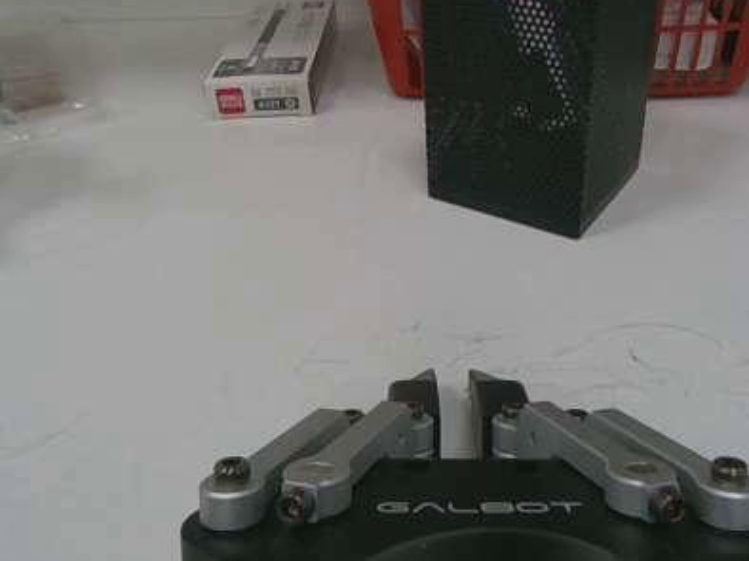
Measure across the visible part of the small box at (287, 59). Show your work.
Real size ≈ 6.0 cm
Edges: (219, 59), (324, 59)
Size in the image = 324 - 219 = 105 px
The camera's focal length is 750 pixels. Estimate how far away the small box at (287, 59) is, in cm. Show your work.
Distance = focal length * real size / size in the image = 750 * 6.0 / 105 = 42.9 cm
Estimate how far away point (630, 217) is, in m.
0.308
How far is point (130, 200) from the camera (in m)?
0.339
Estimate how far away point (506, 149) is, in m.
0.292
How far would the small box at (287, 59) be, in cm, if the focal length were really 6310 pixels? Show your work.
Distance = focal length * real size / size in the image = 6310 * 6.0 / 105 = 360.6 cm
